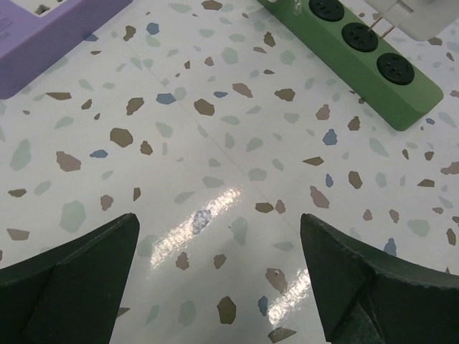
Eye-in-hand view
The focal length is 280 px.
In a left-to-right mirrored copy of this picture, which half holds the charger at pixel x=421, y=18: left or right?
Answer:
left
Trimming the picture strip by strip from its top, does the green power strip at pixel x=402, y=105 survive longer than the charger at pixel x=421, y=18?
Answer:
yes
